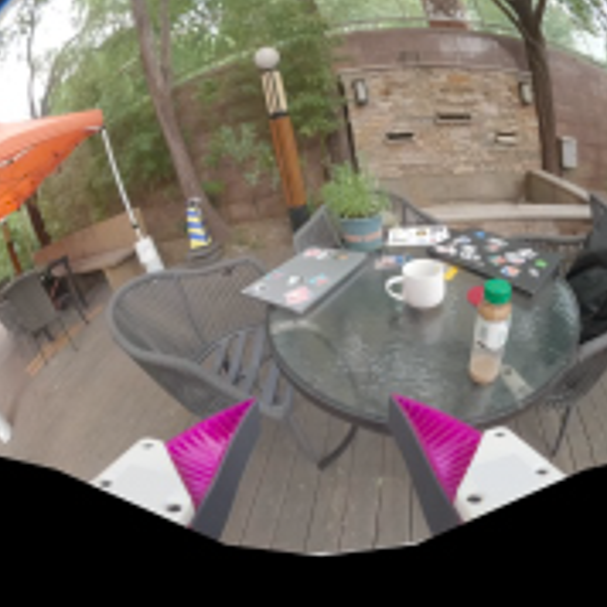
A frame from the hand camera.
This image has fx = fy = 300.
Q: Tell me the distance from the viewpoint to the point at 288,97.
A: 8.1 ft
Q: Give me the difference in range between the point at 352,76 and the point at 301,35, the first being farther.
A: 2.0 ft
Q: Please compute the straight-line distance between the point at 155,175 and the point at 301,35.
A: 8.2 ft
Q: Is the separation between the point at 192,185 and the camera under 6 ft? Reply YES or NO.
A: NO
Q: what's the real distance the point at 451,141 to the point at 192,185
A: 10.3 ft
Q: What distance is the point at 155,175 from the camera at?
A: 10.8 ft
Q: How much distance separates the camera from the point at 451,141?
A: 9.4 ft
